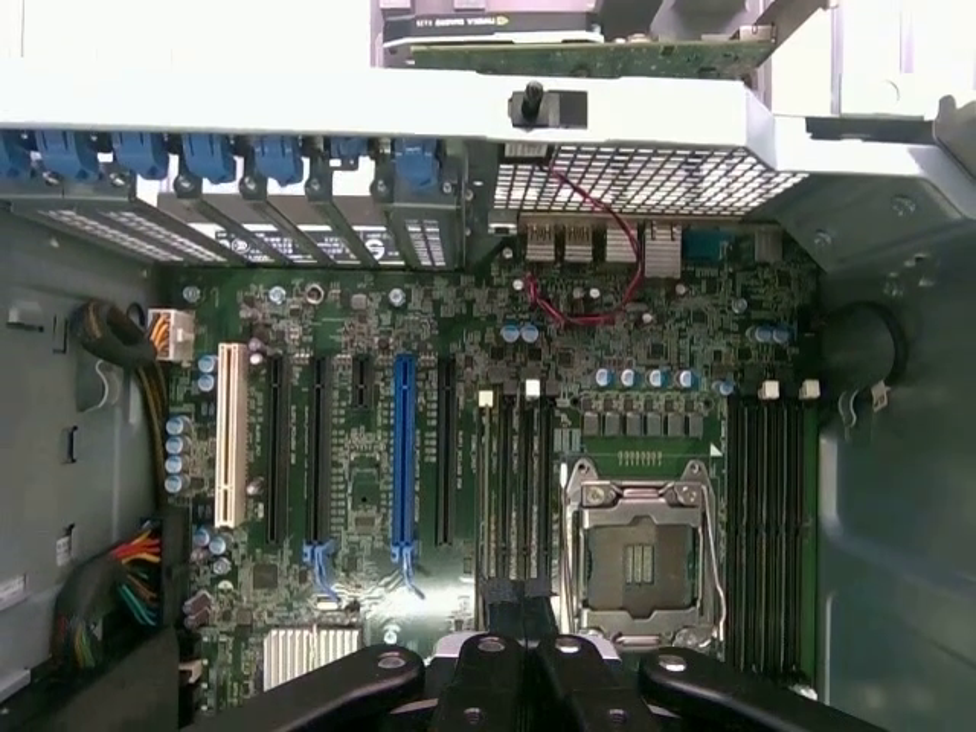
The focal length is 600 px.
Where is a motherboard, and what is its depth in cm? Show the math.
Position in the image: (398, 446)
Edge pixels: (170, 492), (738, 438)
Apparent span = √((738 - 170)² + (492 - 438)²) = 571 px
Real span ≈ 27.8 cm
Distance = focal length · real span / apparent span = 600 · 27.8 / 571 = 29.2 cm
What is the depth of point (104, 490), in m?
0.256
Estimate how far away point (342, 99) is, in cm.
14.7
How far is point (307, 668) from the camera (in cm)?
28.6
